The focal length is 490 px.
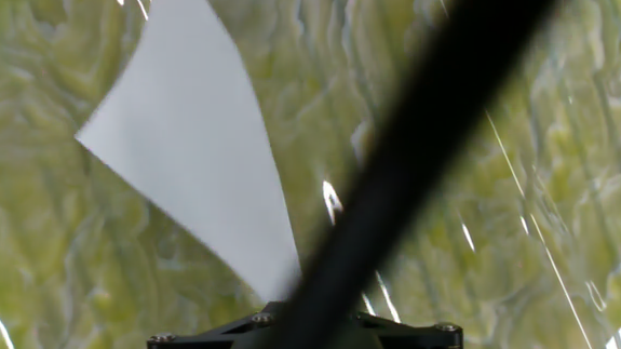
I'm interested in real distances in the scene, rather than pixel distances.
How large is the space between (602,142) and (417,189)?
0.677ft

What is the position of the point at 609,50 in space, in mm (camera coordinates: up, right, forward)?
(132, 317, 522)

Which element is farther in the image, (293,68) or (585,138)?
(585,138)

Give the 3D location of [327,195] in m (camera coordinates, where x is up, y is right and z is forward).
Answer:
(-0.021, 0.017, 0.492)

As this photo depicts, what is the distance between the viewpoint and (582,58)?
519 mm

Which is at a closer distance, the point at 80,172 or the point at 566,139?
the point at 80,172

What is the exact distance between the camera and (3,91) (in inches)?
17.98

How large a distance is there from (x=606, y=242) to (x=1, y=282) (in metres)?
0.612

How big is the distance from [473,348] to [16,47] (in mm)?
539

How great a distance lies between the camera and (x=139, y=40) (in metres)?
0.468

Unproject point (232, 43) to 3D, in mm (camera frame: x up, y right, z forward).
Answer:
(127, -76, 478)

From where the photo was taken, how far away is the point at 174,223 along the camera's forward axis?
1.557ft

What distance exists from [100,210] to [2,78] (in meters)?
0.151

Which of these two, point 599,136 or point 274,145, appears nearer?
point 274,145

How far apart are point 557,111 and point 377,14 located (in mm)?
215

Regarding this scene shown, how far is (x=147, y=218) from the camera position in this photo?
0.472 metres

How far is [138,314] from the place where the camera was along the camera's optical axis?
47.4 cm

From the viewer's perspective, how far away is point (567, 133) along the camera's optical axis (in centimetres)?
51.7

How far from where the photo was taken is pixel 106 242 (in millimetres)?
470

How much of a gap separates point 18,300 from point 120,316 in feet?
0.312

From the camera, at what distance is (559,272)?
51.4 cm
